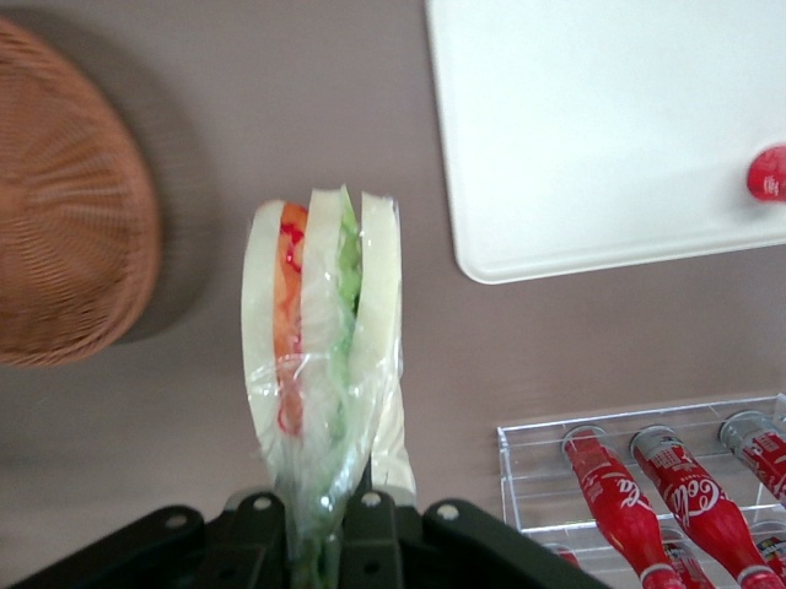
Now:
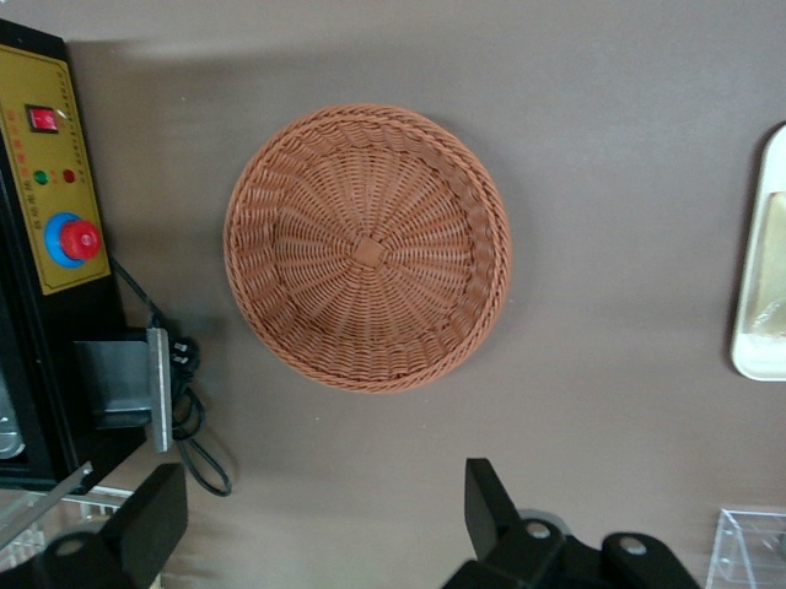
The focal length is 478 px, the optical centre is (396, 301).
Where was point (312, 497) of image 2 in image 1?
[70, 489]
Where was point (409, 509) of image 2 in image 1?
[179, 483]
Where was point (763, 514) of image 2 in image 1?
[536, 425]
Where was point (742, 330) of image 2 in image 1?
[460, 224]
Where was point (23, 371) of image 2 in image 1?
out of view
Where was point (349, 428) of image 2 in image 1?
[81, 408]
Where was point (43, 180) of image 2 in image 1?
out of view
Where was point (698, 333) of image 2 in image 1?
[419, 240]
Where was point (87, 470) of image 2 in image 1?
out of view
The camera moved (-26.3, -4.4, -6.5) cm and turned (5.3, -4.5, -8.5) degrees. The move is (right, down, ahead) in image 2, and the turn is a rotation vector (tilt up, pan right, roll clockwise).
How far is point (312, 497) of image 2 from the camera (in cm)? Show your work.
Same point in image 1: (70, 489)
Lens distortion: small
Without the rotation = (70, 489) rotated by (-5.3, 4.5, 8.5) degrees = (85, 483)
Shift in x = 85 - 312 = -227 px
Pixels from centre = 85 - 396 = -311 px
Depth = (focal length * move right - pixels from centre * move ahead) / shift = (478 * (-26.3) - (-311) * (-6.5)) / (-227) = (-12571.4 - 2021.5) / (-227) = -14592.9 / (-227) = 64.3 cm
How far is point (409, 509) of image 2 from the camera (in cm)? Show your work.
Same point in image 1: (179, 483)
Lens distortion: small
Without the rotation = (179, 483) rotated by (-5.3, 4.5, 8.5) degrees = (188, 496)
Shift in x = 188 - 409 = -221 px
Pixels from centre = 188 - 396 = -208 px
Depth = (focal length * move right - pixels from centre * move ahead) / shift = (478 * (-26.3) - (-208) * (-6.5)) / (-221) = (-12571.4 - 1352) / (-221) = -13923.4 / (-221) = 63.0 cm
